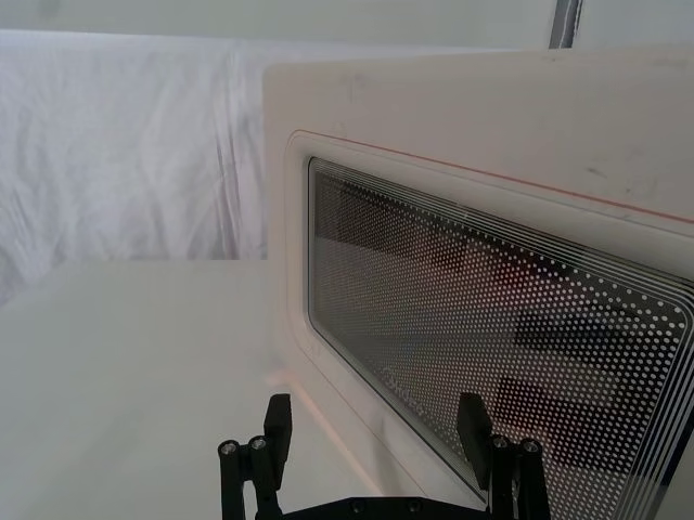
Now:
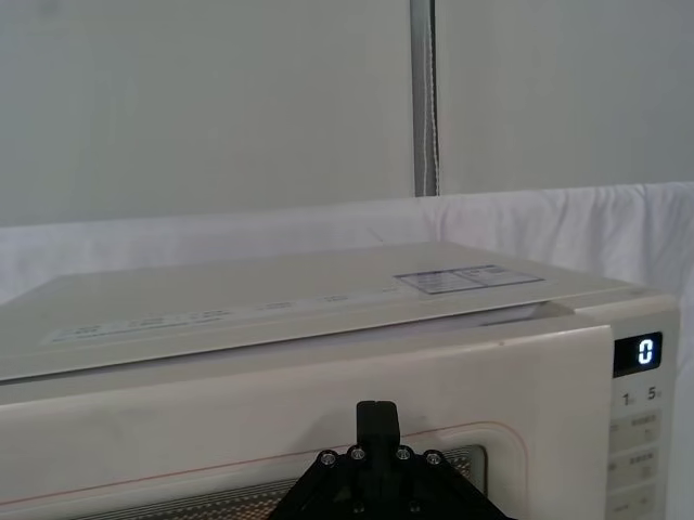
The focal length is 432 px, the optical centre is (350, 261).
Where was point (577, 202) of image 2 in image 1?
out of view
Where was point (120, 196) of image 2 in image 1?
[291, 36]
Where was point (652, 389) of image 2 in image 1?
out of view
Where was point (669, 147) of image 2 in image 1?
out of view
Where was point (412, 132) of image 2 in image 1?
out of view
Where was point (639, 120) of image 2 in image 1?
out of view
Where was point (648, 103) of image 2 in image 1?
out of view
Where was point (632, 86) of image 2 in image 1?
out of view
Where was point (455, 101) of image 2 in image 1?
out of view
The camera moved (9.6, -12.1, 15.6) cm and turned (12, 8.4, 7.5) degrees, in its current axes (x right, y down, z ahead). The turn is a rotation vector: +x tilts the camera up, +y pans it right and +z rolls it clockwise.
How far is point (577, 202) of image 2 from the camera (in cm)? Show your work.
Same point in image 1: out of view, so can't triangulate
Estimated depth: about 62.9 cm
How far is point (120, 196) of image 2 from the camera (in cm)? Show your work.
Same point in image 1: (291, 36)
Lens distortion: small
With the camera's turn undone = (291, 36) rotated by (-12, -8.4, -7.5) degrees = (210, 148)
Disparity in x = 210 - 120 = 90 px
Pixels from centre = 210 - 350 = -140 px
Depth = (focal length * move right - pixels from centre * move ahead) / disparity = (432 * 9.6 - (-140) * 15.6) / 90 = (4147.2 - (-2184)) / 90 = 6331.2 / 90 = 70.3 cm
